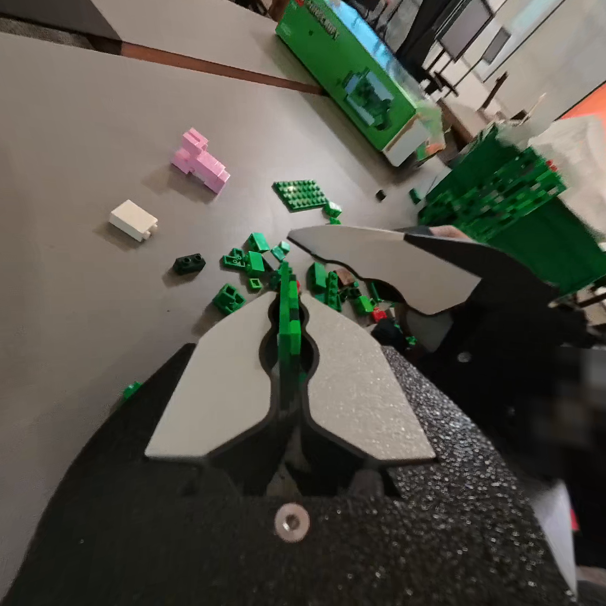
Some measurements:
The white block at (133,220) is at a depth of 0.17m.
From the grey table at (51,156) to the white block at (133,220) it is 0.06m.
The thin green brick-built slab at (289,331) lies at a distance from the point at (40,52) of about 0.27m.
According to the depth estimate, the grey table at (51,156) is 0.17m from the camera.
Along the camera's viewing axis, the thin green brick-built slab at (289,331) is 0.10m out.
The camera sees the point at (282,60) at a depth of 0.47m.
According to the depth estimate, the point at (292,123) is 0.38m from the camera.
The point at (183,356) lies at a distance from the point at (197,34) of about 0.42m.
